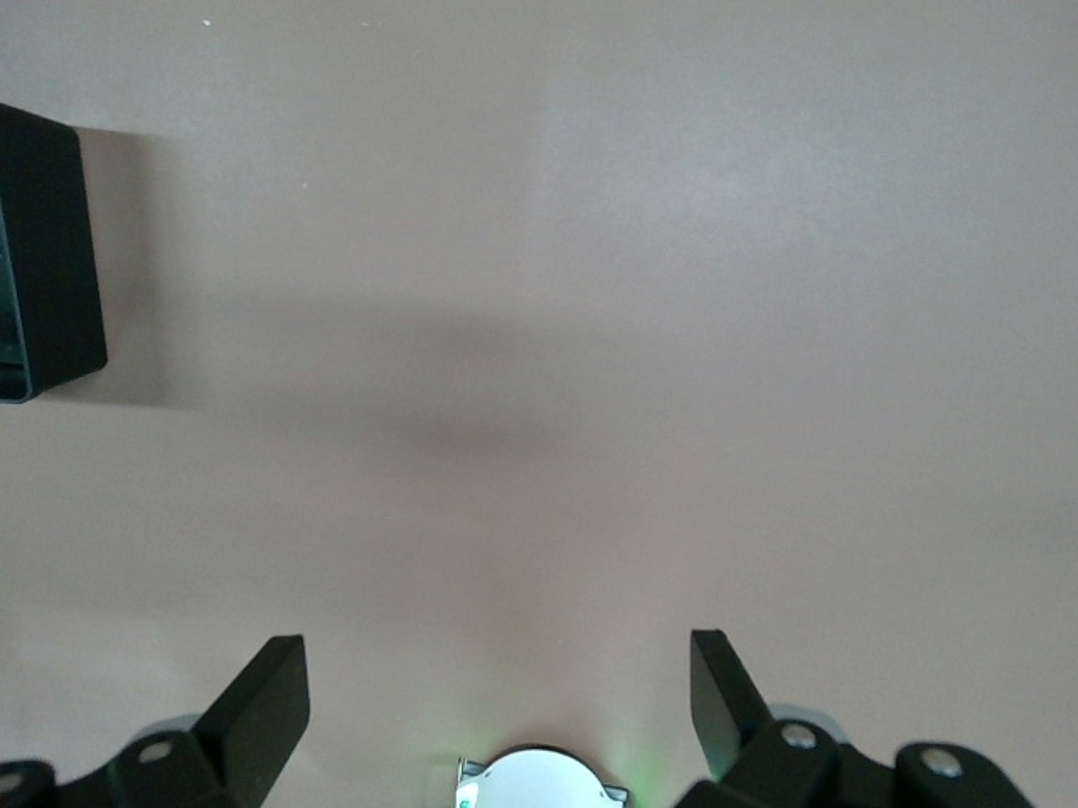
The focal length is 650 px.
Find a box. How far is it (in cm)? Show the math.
Pixel: (42, 255)
Edge pixels: (53, 122), (53, 388)
Size in the image = 388 - 122 = 266 px
True size ≈ 22.6 cm
Depth = focal length · true size / size in the image = 650 · 22.6 / 266 = 55.2 cm
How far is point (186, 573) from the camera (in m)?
0.693
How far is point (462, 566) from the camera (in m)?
0.660
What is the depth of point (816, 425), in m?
0.589
